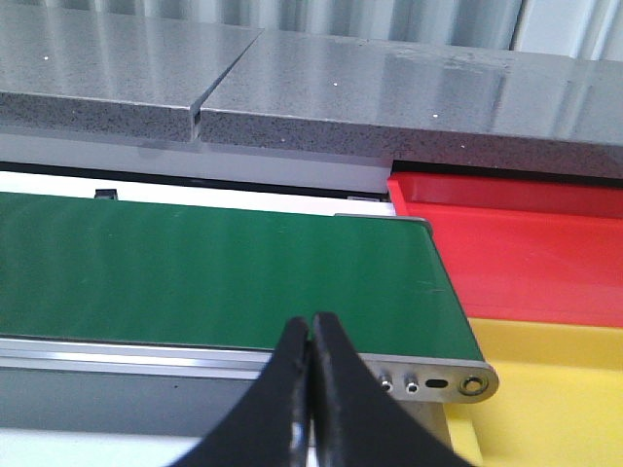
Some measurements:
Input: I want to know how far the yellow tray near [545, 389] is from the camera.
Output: 328 mm
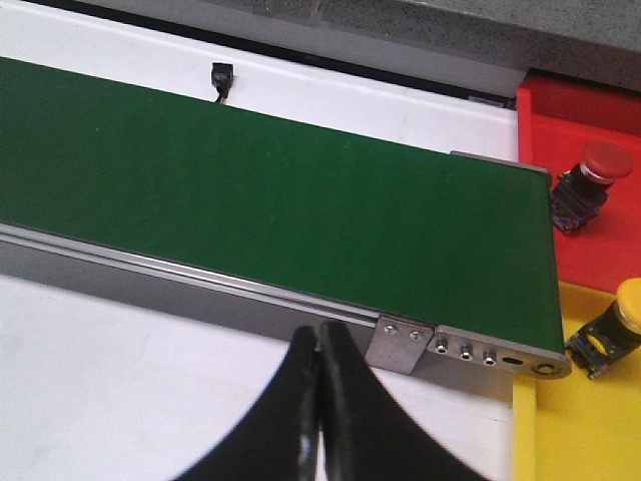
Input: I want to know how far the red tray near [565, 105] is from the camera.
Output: 514 mm
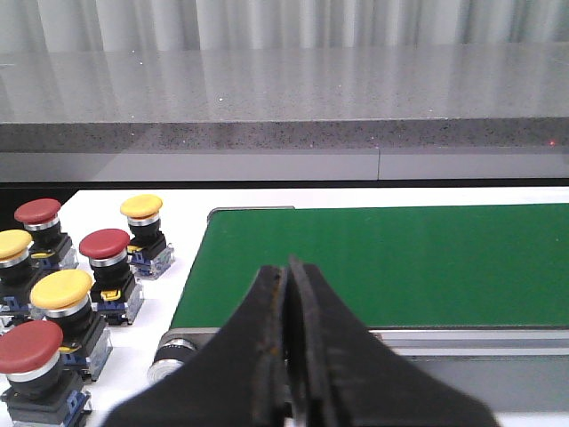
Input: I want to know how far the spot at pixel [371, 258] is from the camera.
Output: 327 mm
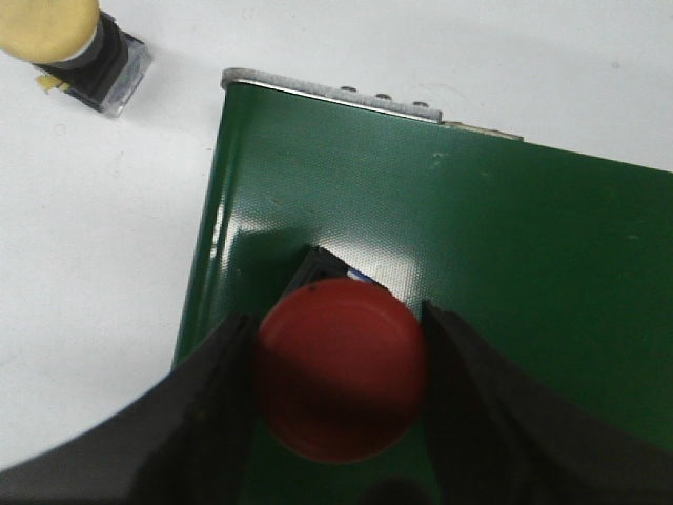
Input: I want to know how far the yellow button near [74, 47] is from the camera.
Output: 180 mm
